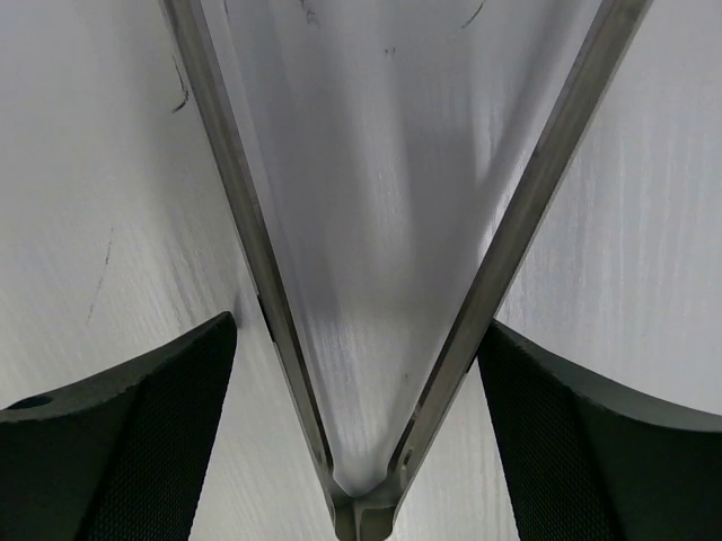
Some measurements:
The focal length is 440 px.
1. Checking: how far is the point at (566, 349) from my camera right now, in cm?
Roughly 15.8 cm.
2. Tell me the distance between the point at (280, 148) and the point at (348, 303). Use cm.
Roughly 5.5 cm.
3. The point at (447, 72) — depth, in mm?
Roughly 123 mm.
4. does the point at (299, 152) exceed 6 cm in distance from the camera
Yes.
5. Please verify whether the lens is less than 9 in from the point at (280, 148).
Yes.
